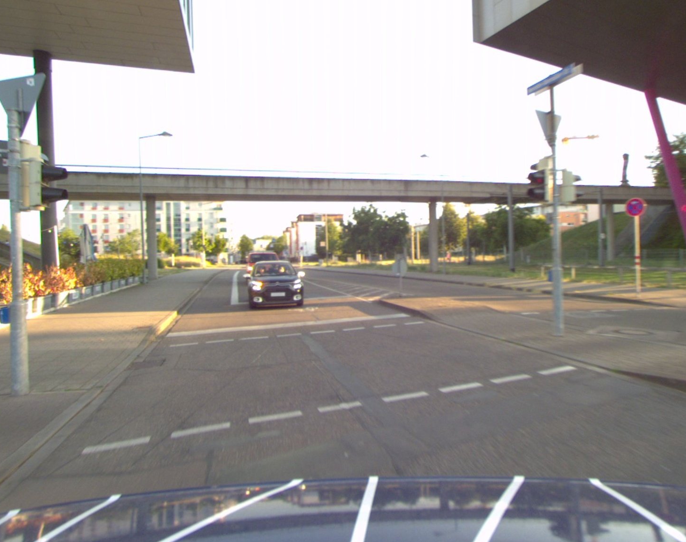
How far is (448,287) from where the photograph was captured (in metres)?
21.7

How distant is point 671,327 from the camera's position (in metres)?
8.05

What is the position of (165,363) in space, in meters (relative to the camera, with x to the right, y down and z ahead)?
(-3.01, 1.59, 7.69)

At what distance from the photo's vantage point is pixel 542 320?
9245 mm

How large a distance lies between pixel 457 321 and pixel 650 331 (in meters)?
3.71

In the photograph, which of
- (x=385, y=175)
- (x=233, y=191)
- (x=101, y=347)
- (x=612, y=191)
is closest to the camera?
(x=101, y=347)

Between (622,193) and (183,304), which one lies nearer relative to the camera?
(183,304)

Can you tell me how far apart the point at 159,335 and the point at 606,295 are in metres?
14.1

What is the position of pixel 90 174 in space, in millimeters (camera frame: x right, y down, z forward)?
(-15408, -5964, 27617)

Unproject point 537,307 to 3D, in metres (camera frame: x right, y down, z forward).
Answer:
(5.62, 1.05, 11.98)

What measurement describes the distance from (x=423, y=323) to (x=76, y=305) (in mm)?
12373

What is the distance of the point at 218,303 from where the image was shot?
16475mm

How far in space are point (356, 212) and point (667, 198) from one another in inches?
1248

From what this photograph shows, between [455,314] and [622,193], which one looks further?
[622,193]

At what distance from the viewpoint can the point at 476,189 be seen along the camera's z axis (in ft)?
110

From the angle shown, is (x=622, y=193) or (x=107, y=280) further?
(x=622, y=193)

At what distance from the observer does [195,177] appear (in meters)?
28.8

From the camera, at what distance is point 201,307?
15.5m

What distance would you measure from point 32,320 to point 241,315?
539 centimetres

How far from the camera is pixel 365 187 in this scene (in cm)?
3139

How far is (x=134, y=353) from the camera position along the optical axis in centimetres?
848

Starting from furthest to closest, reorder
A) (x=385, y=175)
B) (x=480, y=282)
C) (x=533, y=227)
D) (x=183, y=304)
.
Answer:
(x=533, y=227) → (x=385, y=175) → (x=480, y=282) → (x=183, y=304)

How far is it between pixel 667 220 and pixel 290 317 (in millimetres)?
45995
